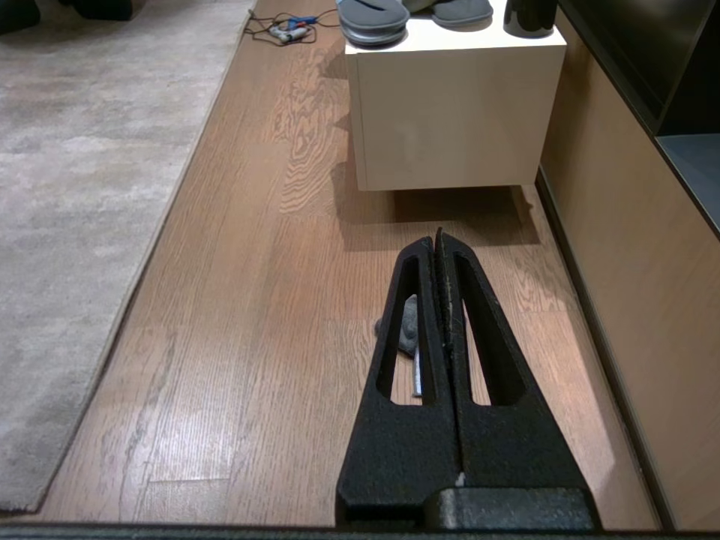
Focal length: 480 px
- Less than 100 cm between the lens and point (620, 211)?
= Yep.
- Determine the additional camera distance of point (631, 372) over point (706, 58). (Unit: cm) Number only.
= 16.8
- Determine the additional camera distance of point (162, 232) over point (307, 483). (Unit: cm) Number only.
= 41.3
- For point (349, 156) and point (337, 455), whose distance to the camera is larger?
= point (349, 156)
- What's the straight distance from point (337, 455) over to point (620, 211)? (Unit: cm) Number only.
= 61.4
